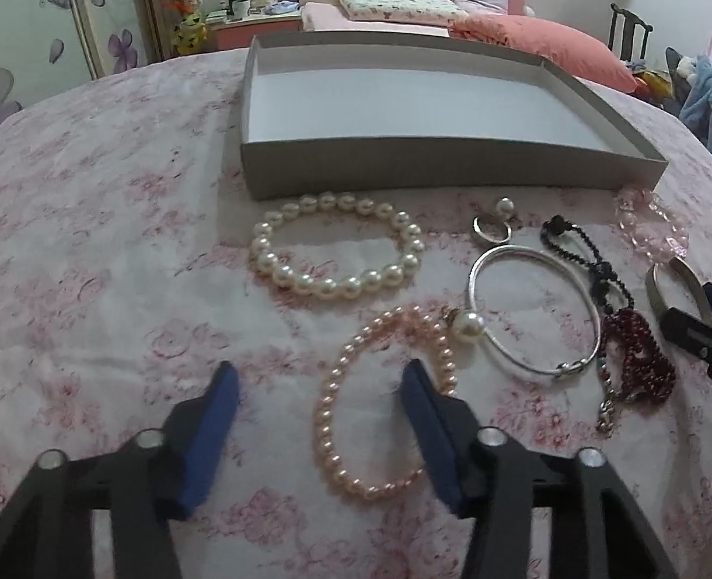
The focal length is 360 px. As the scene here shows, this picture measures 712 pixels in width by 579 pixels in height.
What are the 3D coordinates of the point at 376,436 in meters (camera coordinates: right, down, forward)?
(0.008, 0.050, 0.115)

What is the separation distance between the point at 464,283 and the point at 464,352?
0.111ft

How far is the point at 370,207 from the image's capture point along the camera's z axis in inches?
6.73

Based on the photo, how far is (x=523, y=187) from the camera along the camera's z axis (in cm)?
20.0

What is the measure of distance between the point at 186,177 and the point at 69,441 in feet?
0.506

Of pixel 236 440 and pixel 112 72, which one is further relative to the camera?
pixel 112 72

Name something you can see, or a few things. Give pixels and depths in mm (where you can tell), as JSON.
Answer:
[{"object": "empty grey box", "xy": [440, 163], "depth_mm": 175}, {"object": "pink pearl bracelet", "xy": [326, 426]}, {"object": "pearl ring", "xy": [492, 229]}, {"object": "silver bangle", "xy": [522, 364]}, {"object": "white pearl bracelet", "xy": [335, 283]}]

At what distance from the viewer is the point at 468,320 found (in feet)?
0.440

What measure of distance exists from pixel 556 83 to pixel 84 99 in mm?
529

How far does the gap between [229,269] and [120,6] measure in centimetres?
189.9

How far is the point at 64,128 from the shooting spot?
232 mm

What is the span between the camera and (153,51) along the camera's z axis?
4.888ft

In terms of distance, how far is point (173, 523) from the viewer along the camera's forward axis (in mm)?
89

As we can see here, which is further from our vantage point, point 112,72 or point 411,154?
point 112,72

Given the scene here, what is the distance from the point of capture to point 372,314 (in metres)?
0.143

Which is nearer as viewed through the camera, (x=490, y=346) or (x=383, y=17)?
(x=490, y=346)

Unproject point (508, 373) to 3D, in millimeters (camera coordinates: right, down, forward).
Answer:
(61, 33, 131)

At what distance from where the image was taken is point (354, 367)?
0.424ft
